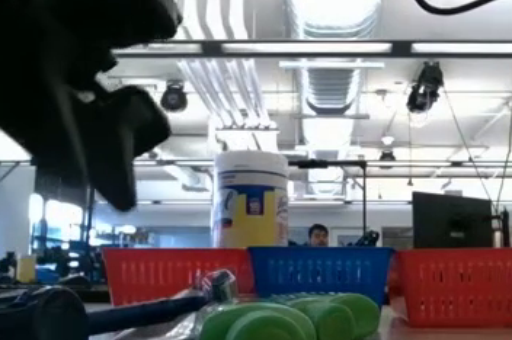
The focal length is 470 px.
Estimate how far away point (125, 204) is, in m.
0.263
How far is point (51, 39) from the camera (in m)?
0.223
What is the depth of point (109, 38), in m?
0.287
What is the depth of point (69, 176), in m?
0.219
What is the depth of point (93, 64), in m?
0.291
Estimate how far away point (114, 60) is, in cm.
29.6
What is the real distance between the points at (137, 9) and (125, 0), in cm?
0.8
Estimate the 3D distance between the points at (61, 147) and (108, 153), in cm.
5.7
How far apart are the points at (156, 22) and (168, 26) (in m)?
0.007
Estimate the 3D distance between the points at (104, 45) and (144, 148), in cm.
8.0
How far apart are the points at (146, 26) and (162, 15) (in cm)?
1.4
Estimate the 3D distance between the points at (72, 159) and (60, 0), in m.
0.093
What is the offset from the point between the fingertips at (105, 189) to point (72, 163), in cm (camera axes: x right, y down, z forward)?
-0.5, -1.0, -2.3
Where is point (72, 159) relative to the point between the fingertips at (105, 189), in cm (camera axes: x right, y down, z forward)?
-0.5, -1.2, -2.3
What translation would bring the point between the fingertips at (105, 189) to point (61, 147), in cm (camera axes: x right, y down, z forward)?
-1.0, -1.8, -2.3
